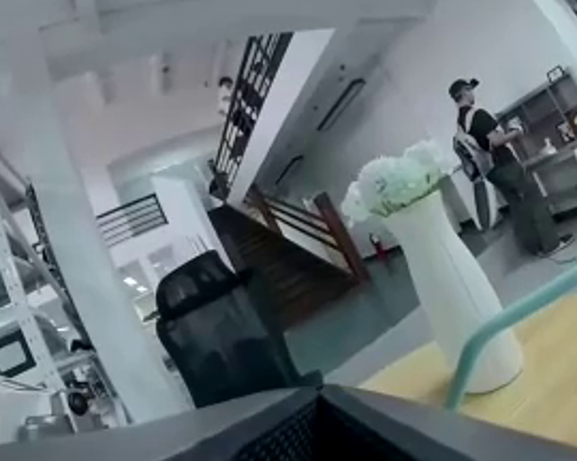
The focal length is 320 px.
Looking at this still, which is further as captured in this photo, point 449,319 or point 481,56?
point 481,56

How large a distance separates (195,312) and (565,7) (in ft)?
15.778

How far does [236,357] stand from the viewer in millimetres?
1145

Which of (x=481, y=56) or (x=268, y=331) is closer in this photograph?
(x=268, y=331)

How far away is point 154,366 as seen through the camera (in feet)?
4.625

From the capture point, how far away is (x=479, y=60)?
280.2 cm

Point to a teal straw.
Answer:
[511,316]

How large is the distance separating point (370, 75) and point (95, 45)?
3.473 m

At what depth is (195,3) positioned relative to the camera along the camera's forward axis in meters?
2.033

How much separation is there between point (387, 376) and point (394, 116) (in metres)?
4.165

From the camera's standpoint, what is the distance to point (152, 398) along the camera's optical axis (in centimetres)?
136.0

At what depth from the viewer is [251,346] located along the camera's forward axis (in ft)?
3.722

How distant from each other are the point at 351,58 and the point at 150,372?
13.144ft

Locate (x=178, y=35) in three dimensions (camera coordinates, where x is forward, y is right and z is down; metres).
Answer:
(1.991, -0.777, -1.336)

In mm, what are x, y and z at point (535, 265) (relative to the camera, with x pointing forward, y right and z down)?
(2171, 1981, 290)

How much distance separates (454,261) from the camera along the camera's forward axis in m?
0.330

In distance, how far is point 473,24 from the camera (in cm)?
269.6
